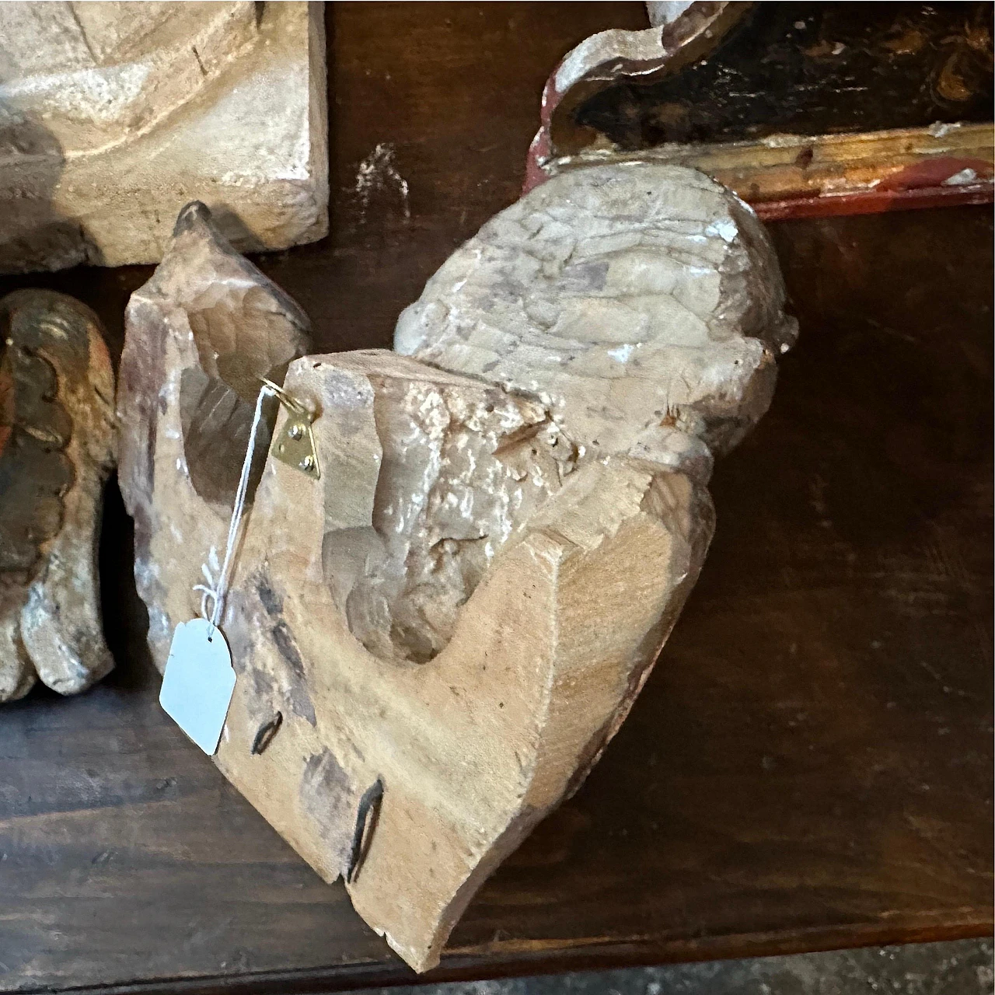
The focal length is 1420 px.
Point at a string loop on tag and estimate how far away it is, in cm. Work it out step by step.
Location: (235, 521)
Edges: (209, 637), (269, 382)
Size in the image = √((269 − 209)² + (637 − 382)²) = 262 px
Physical size ≈ 7.0 cm
Depth = focal length × physical size / size in the image = 1420 × 7.0 / 262 = 37.9 cm
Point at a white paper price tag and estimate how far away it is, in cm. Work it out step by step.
Location: (198, 682)
Edges: (196, 619), (208, 755)
Size in the image = √((208 − 196)² + (755 − 619)²) = 137 px
Physical size ≈ 3.7 cm
Depth = focal length × physical size / size in the image = 1420 × 3.7 / 137 = 38.4 cm
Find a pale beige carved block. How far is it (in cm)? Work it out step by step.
Location: (448, 518)
Edges: (274, 823), (657, 166)
Size in the image = √((657 − 274)² + (823 − 166)²) = 760 px
Physical size ≈ 18.7 cm
Depth = focal length × physical size / size in the image = 1420 × 18.7 / 760 = 34.9 cm
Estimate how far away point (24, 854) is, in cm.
41.7
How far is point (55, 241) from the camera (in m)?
0.48
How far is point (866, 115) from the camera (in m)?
0.47
